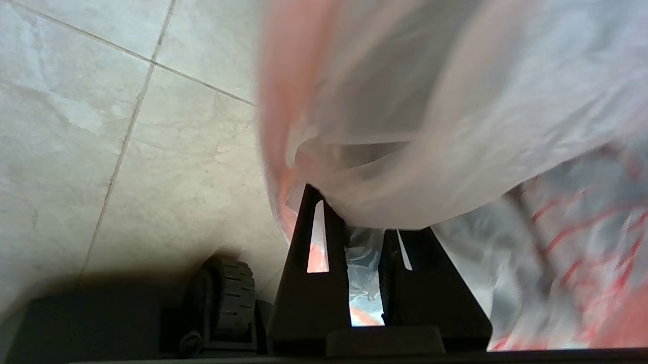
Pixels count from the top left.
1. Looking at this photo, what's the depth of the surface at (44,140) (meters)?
roughly 0.348 meters
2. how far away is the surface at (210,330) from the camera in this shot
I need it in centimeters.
roughly 44.8 centimeters
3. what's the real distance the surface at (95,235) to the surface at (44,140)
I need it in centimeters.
roughly 16.6 centimeters
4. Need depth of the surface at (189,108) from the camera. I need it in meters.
roughly 0.358 meters
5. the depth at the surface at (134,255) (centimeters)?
roughly 51.0 centimeters
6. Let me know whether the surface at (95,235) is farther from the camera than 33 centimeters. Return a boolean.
true
